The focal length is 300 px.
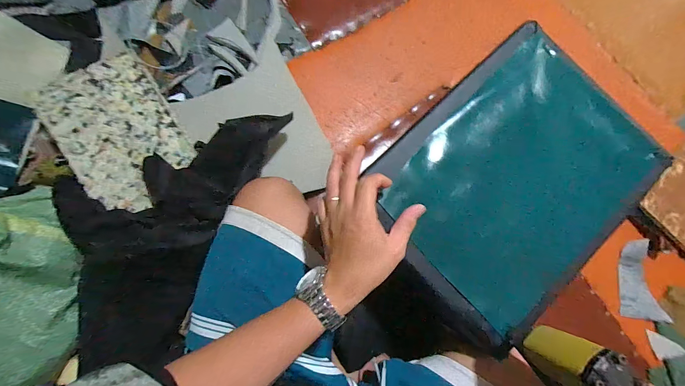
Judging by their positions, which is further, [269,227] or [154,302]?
[154,302]

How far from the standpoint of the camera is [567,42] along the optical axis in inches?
31.47

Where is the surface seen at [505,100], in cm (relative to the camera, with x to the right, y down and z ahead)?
(23.5, -13.4, 43.9)

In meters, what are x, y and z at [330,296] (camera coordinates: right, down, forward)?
(-0.013, 0.113, 0.332)

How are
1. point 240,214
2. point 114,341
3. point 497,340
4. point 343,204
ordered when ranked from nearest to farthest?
1. point 343,204
2. point 497,340
3. point 240,214
4. point 114,341

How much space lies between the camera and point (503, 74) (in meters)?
0.44

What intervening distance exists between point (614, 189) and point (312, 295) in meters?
0.45

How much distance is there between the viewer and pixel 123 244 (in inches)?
21.61

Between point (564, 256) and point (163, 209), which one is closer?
point (564, 256)

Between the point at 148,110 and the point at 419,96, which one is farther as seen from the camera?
the point at 419,96

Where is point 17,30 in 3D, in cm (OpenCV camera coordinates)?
(-61.0, -30.5, 57.0)

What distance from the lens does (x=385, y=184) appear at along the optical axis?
37.2 centimetres

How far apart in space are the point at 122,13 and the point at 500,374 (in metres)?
1.02

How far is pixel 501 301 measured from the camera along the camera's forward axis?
16.02 inches

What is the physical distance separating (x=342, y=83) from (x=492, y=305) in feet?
1.88

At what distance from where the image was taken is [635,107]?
2.621ft

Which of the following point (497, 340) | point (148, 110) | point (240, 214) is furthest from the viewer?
point (148, 110)

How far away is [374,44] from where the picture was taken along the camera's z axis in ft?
2.52

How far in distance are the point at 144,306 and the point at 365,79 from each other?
0.67 m

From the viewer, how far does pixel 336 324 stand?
13.30 inches

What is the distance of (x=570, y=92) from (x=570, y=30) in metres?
0.54

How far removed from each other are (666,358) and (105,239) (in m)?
1.21

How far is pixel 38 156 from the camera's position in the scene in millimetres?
670
